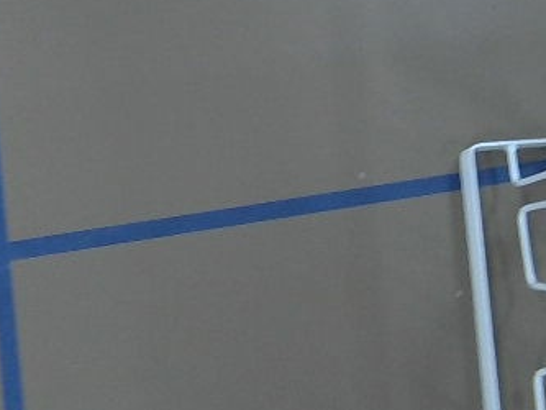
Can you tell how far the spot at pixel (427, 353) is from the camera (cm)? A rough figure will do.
Approximately 43cm.
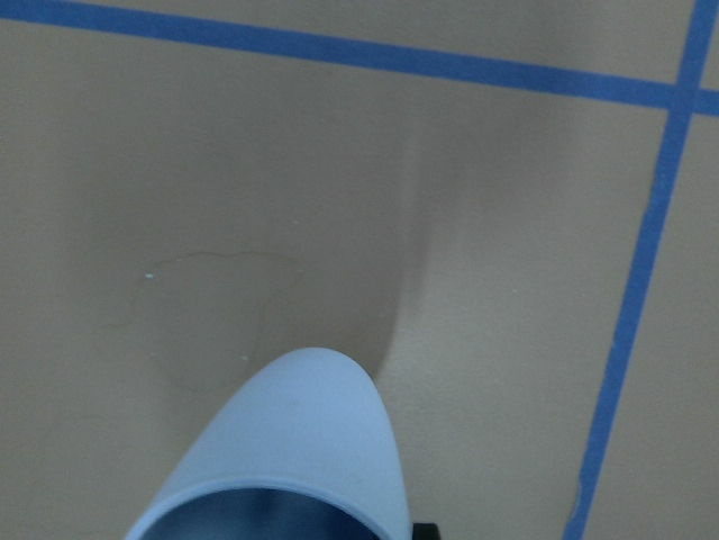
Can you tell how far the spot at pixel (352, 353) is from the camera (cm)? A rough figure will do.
Approximately 25cm.
